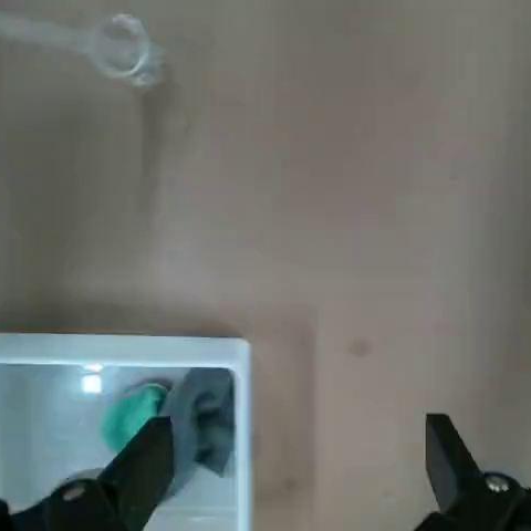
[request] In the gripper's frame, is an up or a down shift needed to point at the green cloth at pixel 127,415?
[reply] down
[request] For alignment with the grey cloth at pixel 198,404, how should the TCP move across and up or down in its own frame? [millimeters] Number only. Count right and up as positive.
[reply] -130, -127
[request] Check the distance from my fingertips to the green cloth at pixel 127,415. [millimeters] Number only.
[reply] 396
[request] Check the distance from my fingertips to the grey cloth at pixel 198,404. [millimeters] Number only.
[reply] 341
